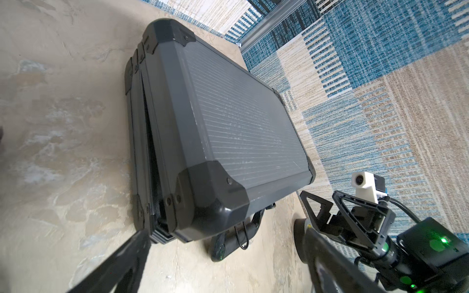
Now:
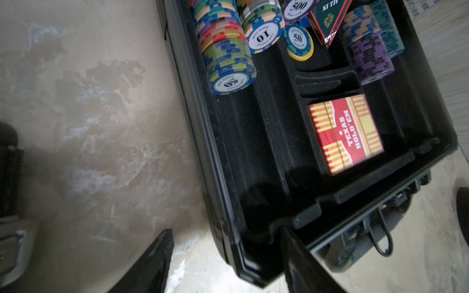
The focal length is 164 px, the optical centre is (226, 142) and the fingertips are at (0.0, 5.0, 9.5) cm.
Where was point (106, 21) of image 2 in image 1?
[84, 72]
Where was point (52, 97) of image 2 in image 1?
[26, 110]
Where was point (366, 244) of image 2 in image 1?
[234, 241]
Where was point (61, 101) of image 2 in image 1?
[33, 115]
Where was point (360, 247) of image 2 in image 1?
[229, 243]
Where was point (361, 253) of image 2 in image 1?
[231, 249]
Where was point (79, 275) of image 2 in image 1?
[11, 248]
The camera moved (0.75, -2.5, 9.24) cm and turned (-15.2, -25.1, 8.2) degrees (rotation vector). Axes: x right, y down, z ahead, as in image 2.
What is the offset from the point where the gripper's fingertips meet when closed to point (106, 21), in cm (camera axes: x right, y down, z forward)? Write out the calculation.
In image 1: (84, 72)
Lens distortion: small
With the camera's turn undone = (84, 72) rotated by (15.2, 25.1, -8.2) degrees = (161, 54)
Disparity in x = 161 - 106 = 55 px
Pixels from centre = 161 - 226 = -65 px
Depth = (focal length × move right - pixels from centre × move ahead) / disparity = (164 × 0.75 - (-65) × 9.24) / 55 = (123 - (-600.6)) / 55 = 723.6 / 55 = 13.2 cm
Right of the camera ≈ -9.7 cm
Down from the camera ≈ -9.1 cm
Offset = (right, down, depth) - fingertips = (-9.7, -9.1, 13.2) - (0.0, 5.0, 9.5) = (-9.7, -14.1, 3.7) cm
If I closed now, would that point be between the fingertips? no
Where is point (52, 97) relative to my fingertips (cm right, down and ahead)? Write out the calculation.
In image 1: (26, 110)
Lens distortion: small
With the camera's turn undone = (26, 110) rotated by (15.2, 25.1, -8.2) degrees = (138, 97)
Disparity in x = 138 - 52 = 86 px
Pixels from centre = 138 - 226 = -88 px
Depth = (focal length × move right - pixels from centre × move ahead) / disparity = (164 × 0.75 - (-88) × 9.24) / 86 = (123 - (-813.12)) / 86 = 936.12 / 86 = 10.9 cm
Right of the camera ≈ -11.6 cm
Down from the camera ≈ -2.8 cm
Offset = (right, down, depth) - fingertips = (-11.6, -2.8, 10.9) - (0.0, 5.0, 9.5) = (-11.6, -7.8, 1.4) cm
If I closed now, would that point be between the fingertips? no
